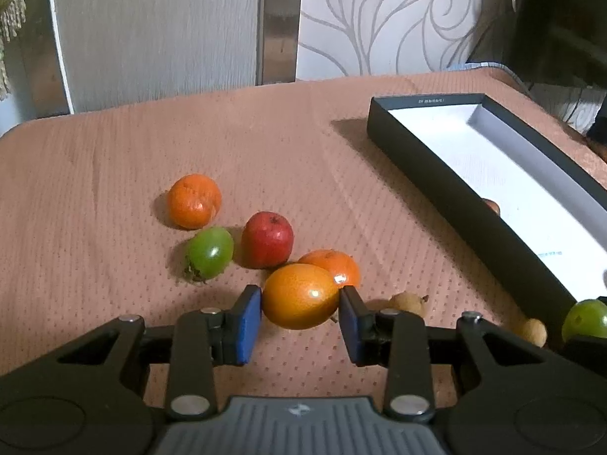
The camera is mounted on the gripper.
Ignore everything else; how wide is the red fruit at (266, 240)? The red fruit at (266, 240) is approximately 32 millimetres in width.
Give me the range from the camera to the orange fruit at (300, 294). The scene depth at the orange fruit at (300, 294) is 146 millimetres.
What's the camera's distance to the shallow dark-walled box? The distance from the camera to the shallow dark-walled box comes out to 273 millimetres.
